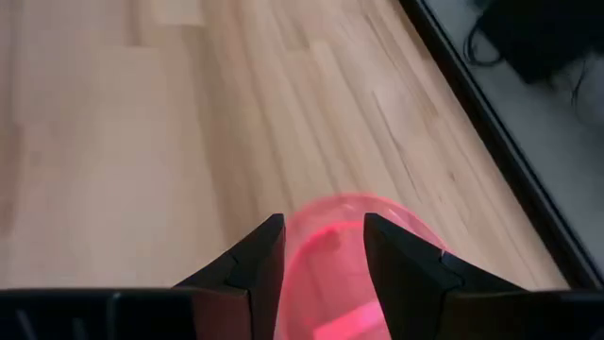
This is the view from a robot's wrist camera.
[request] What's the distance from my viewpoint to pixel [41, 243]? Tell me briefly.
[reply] The estimated depth of pixel [41, 243] from the camera is 167 mm.
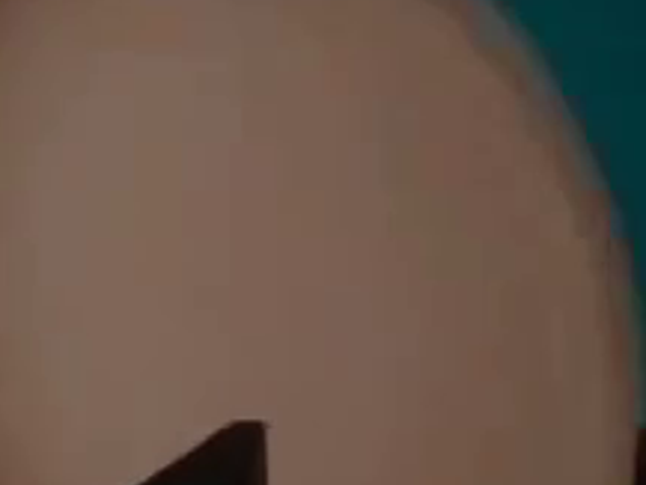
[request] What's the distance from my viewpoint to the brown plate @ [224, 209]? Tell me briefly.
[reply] The estimated depth of the brown plate @ [224, 209] from the camera is 214 mm.
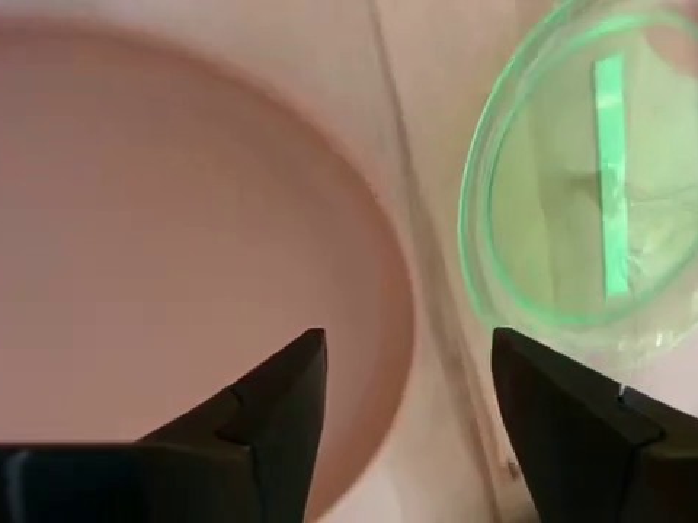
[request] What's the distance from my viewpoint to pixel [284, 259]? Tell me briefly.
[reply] The estimated depth of pixel [284, 259] from the camera is 153 mm.
